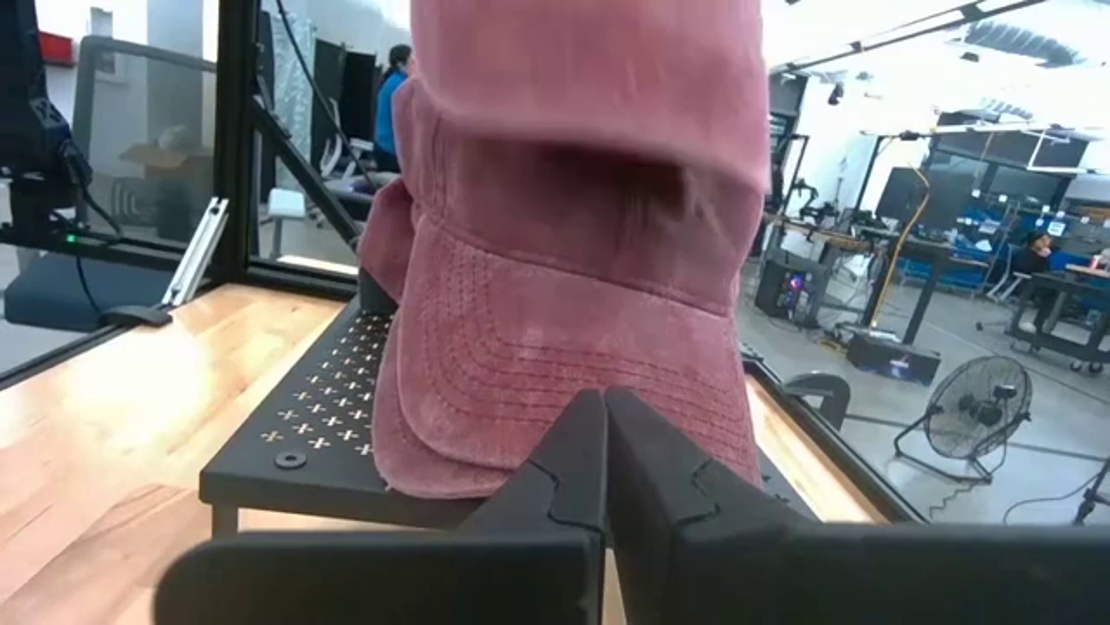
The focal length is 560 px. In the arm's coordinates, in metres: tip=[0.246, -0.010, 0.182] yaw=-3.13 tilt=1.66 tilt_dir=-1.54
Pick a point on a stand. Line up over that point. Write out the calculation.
Stand: pixel (313, 417)
Where the gripper would land: below the image
Offset right in the image ~ -0.087 m
Offset up in the image ~ 0.092 m
Image right, in the arm's axes = (cos(yaw), sin(yaw)) = (cos(-3.13), sin(-3.13)) = (-1.000, -0.012)
Image up, in the arm's axes = (-sin(yaw), cos(yaw)) = (0.012, -1.000)
Move = offset right * image right + offset up * image up = -0.087 * (-1.000, -0.012) + 0.092 * (0.012, -1.000) = (0.088, -0.091) m
Goal = tip + move = (0.246, -0.010) + (0.088, -0.091) = (0.334, -0.101) m
Length of the move = sqrt(0.088**2 + (-0.091)**2) = 0.127 m
Lined up before the move (within 0.02 m)? 0.127 >= 0.02, so no
